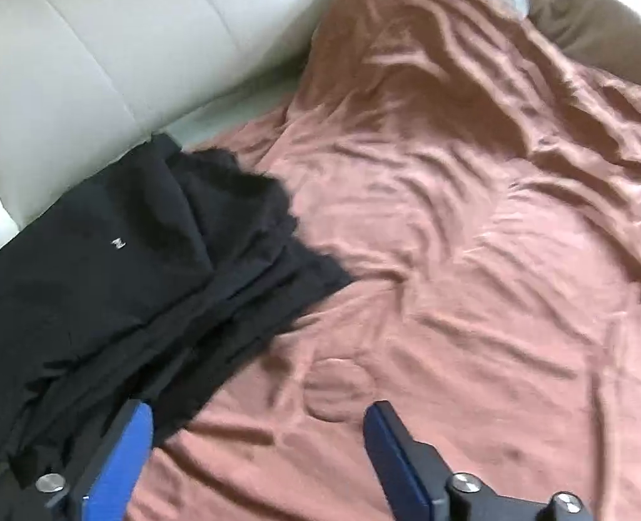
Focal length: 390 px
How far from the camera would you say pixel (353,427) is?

10.5 inches.

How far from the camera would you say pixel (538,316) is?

12.5 inches.

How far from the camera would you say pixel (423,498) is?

2.8 inches.

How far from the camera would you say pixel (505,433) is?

9.8 inches.

